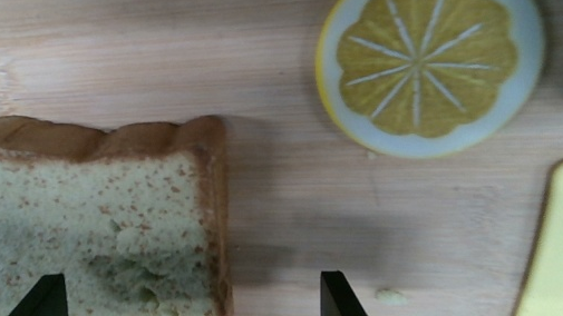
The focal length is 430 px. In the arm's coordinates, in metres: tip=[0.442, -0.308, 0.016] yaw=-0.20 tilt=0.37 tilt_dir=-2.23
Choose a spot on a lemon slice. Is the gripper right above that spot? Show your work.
Lemon slice: at (433, 47)
Going straight down, the gripper lands at: (194, 278)
Gap right in the image ≈ 0.068 m
Gap up in the image ≈ 0.092 m
Image right, in the arm's axes = (cos(yaw), sin(yaw)) = (cos(-0.20), sin(-0.20)) = (0.980, -0.199)
Image up, in the arm's axes = (-sin(yaw), cos(yaw)) = (0.199, 0.980)
Move = gap right · image right + gap up · image up = 0.068 · (0.980, -0.199) + 0.092 · (0.199, 0.980) = (0.085, 0.077) m
New position = tip + move = (0.442, -0.308) + (0.085, 0.077) = (0.527, -0.231) m
Distance to move = √(0.085² + 0.077²) = 0.115 m
Lined up (within 0.02 m)? 0.115 ≥ 0.02, so no
